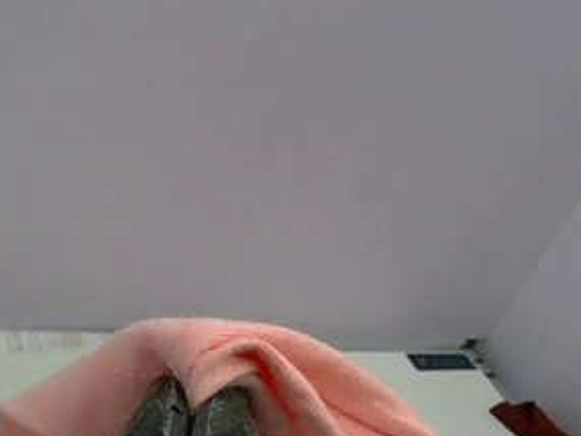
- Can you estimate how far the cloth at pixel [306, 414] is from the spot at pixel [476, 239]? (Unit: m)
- about 0.932 m
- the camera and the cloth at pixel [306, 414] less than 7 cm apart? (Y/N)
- N
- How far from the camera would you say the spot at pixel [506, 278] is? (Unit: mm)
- about 1125 mm
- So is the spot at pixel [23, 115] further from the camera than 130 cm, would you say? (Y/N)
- N
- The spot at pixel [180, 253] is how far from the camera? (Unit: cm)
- about 86.3 cm
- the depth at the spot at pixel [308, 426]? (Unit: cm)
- about 14.6 cm
